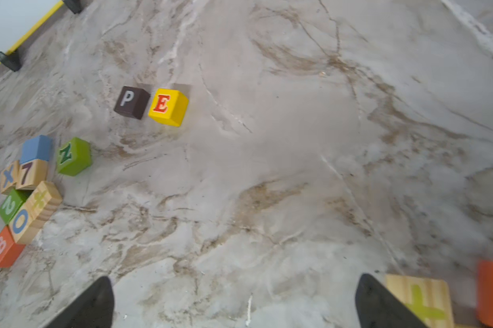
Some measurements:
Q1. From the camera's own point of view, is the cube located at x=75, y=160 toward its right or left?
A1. left

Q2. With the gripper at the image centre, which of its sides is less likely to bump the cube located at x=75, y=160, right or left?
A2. right

